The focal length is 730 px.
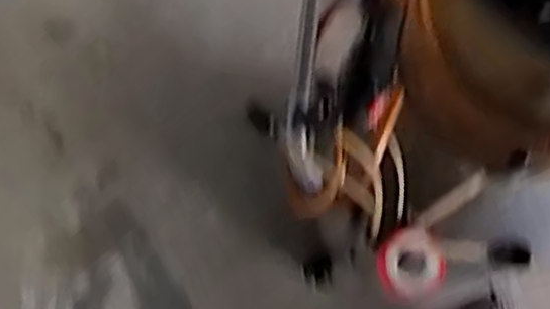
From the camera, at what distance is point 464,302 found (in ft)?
4.761

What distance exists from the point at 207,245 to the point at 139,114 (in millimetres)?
395

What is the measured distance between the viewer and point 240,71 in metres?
1.945

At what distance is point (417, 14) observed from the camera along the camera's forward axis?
619mm

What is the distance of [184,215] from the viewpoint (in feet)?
5.402

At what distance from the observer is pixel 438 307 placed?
4.696 feet

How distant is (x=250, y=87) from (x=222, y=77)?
7.8cm

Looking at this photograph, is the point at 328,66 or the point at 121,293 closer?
the point at 328,66

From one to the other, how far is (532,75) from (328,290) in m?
0.928

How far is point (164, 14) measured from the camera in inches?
75.83

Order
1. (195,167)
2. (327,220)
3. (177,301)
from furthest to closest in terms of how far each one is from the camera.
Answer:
1. (195,167)
2. (177,301)
3. (327,220)

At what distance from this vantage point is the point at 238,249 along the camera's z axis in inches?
63.71

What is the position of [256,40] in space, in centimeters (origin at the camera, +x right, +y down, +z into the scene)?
(-5.1, -31.0, 198.8)

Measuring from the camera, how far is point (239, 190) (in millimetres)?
1739

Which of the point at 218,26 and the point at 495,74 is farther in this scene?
the point at 218,26

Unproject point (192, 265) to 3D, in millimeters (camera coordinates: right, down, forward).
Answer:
(-185, 248, 1618)

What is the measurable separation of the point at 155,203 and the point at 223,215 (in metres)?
0.175

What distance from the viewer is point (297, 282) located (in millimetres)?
1472

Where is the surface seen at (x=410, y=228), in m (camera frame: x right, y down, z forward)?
(0.148, 0.081, 0.795)

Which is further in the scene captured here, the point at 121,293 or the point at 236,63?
the point at 236,63

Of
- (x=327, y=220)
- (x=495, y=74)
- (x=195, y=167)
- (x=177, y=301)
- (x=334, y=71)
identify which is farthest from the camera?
(x=195, y=167)

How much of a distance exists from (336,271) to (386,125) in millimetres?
659

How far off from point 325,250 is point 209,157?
19.67 inches
